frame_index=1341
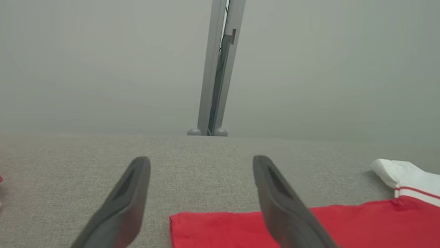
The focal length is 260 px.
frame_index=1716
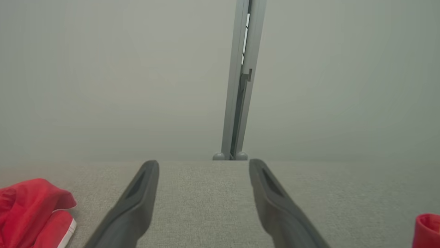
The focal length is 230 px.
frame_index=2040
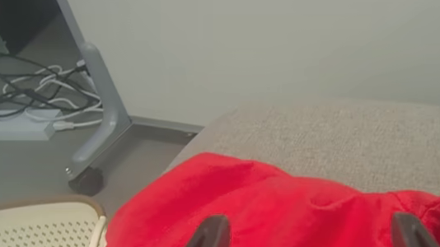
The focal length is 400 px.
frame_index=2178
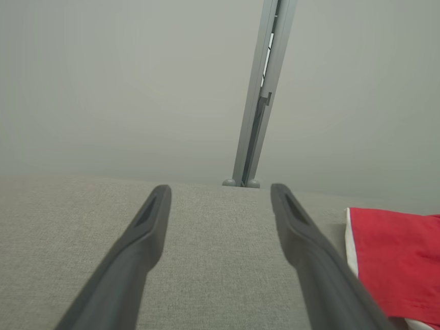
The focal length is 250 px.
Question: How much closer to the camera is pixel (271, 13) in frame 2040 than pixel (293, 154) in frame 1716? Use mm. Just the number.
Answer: 123

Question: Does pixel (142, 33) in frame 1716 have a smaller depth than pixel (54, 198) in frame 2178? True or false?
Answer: False

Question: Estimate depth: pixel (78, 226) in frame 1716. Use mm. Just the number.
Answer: 234

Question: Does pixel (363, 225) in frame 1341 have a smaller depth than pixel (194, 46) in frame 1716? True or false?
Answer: True

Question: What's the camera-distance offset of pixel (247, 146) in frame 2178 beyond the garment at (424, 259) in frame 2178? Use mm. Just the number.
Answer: 476

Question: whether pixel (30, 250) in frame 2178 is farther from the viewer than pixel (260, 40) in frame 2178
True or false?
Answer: False

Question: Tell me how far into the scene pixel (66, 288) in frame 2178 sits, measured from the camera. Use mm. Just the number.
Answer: 214

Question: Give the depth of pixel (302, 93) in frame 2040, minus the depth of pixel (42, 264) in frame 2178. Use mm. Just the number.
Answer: 448

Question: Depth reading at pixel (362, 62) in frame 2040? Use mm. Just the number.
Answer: 600

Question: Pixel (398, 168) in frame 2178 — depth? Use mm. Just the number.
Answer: 744

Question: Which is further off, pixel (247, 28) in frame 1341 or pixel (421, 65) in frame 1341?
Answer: pixel (421, 65) in frame 1341

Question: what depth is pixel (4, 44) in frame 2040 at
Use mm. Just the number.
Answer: 1366

